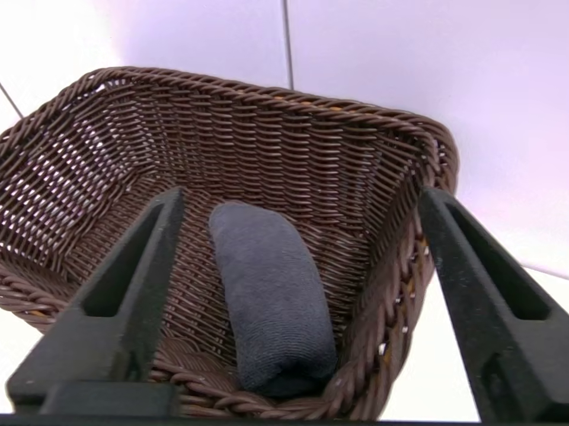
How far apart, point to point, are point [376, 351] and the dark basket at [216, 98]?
21.3 centimeters
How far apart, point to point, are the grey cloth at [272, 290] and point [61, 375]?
15.4 centimeters
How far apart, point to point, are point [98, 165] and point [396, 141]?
25.2 centimeters
